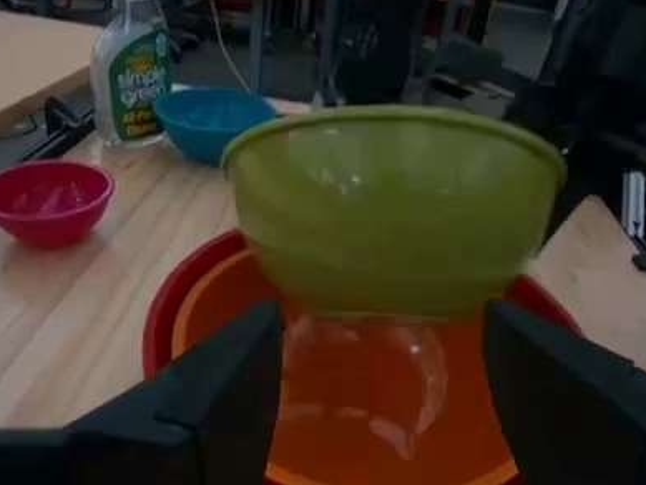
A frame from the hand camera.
1. Does pixel (x=397, y=417) lie beyond 800 millimetres of the camera?
no
2. Depth reading at the orange bowl at (x=359, y=426)?
It's 350 millimetres away.
3. Depth estimate for pixel (x=128, y=2), please.
Its depth is about 608 millimetres.
4. Is distance camera to pixel (x=636, y=318) smaller than 740 millimetres?
yes
5. What's the camera's distance to pixel (x=82, y=4)?
I'd estimate 3493 millimetres.
6. Between pixel (x=590, y=392) and pixel (x=414, y=484), which is nearer the lens?
It's pixel (x=590, y=392).
